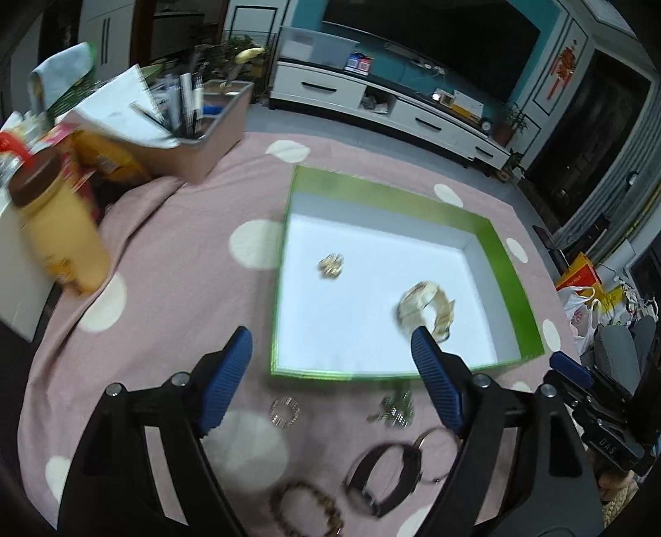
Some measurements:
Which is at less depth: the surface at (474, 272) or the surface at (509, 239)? the surface at (474, 272)
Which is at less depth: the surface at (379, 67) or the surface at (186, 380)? the surface at (186, 380)
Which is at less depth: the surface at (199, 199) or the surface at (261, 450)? the surface at (261, 450)
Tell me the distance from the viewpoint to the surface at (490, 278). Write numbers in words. twenty-nine centimetres
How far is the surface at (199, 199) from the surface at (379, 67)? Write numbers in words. one hundred ninety-four centimetres
